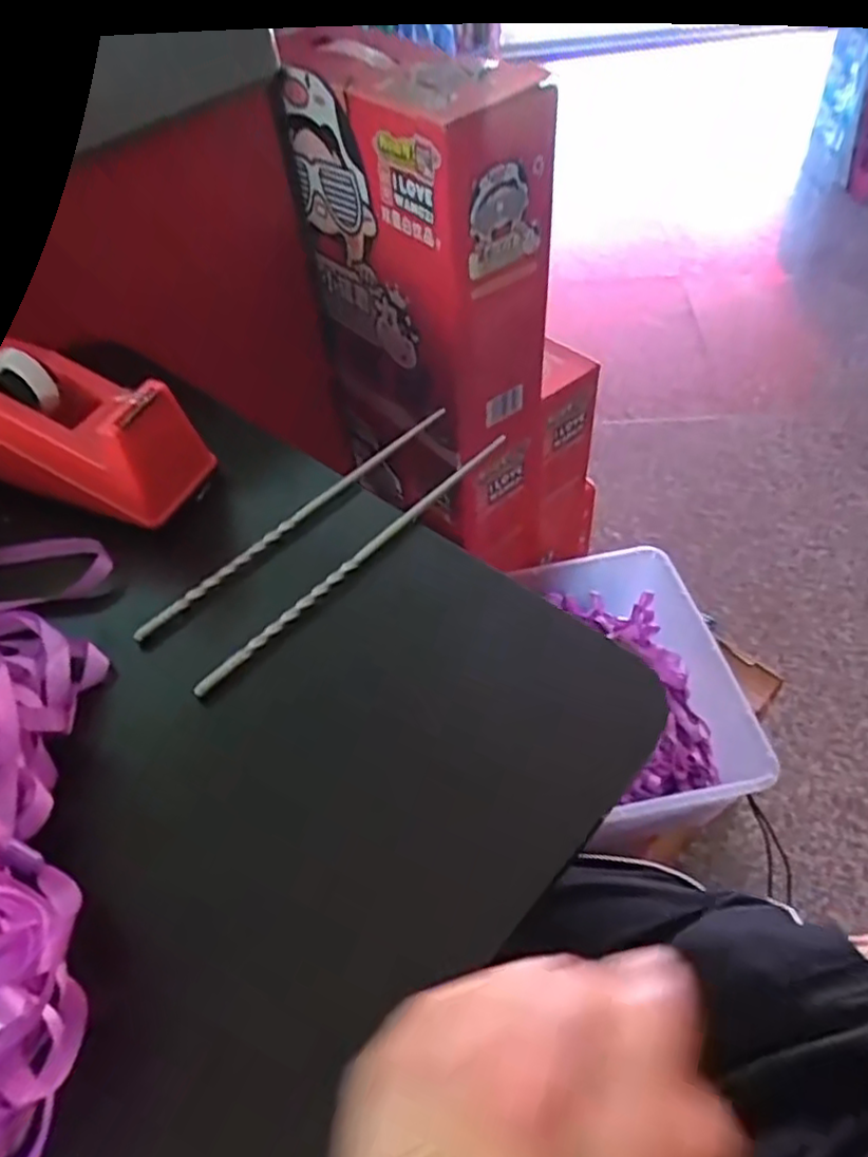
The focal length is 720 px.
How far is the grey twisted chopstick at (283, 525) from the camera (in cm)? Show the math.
Edge pixels: (134, 640), (445, 409)
Actual size ≈ 21.3 cm
Size in the image = √((445 − 134)² + (640 − 409)²) = 387 px
Depth = focal length × actual size / size in the image = 720 × 21.3 / 387 = 39.6 cm
